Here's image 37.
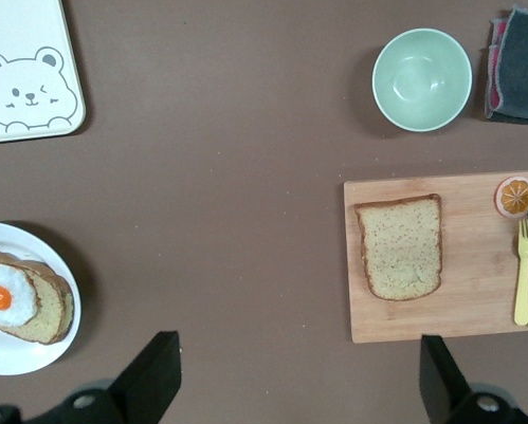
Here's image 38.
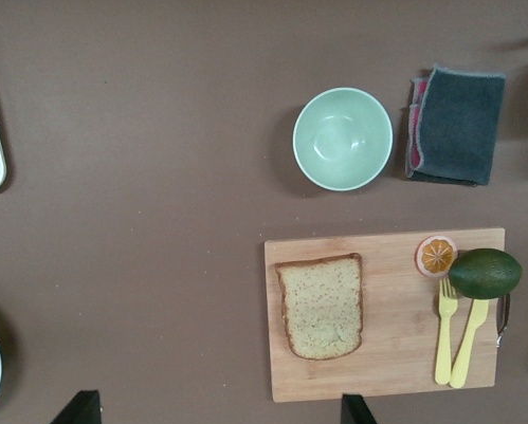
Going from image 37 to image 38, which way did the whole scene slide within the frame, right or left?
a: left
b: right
a
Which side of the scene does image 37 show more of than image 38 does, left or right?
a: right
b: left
b
